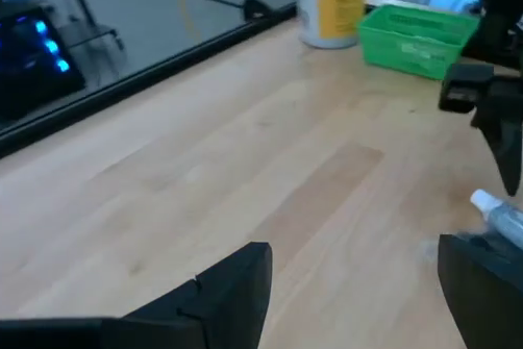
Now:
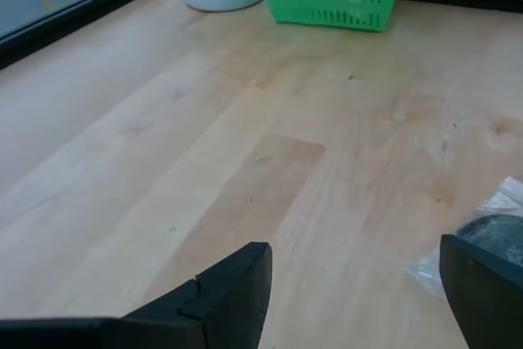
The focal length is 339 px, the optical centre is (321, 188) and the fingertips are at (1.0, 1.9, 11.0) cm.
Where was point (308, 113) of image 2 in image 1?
[378, 131]
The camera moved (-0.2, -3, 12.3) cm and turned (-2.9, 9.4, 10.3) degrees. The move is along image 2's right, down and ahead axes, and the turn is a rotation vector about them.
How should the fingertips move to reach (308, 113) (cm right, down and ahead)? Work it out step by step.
Same point in image 1: (378, 131)
Lens distortion: small
With the camera's turn undone = (378, 131) rotated by (2.9, -9.4, -10.3) degrees = (310, 110)
Shift in y = 110 - 113 = -3 px, too small to triangulate
Depth: about 27.1 cm
Right of the camera = (x - centre x) * depth / focal length = (308 - 321) * 27.1 / 339 = -1.0 cm
Down from the camera = (y - centre y) * depth / focal length = (113 - 188) * 27.1 / 339 = -6.0 cm
From the fingertips = (right, down, depth) - fingertips = (-1.0, -6.0, 27.1) - (1.0, 1.9, 11.0) = (-2.0, -7.9, 16.1) cm
Is that point where the fingertips would close? no
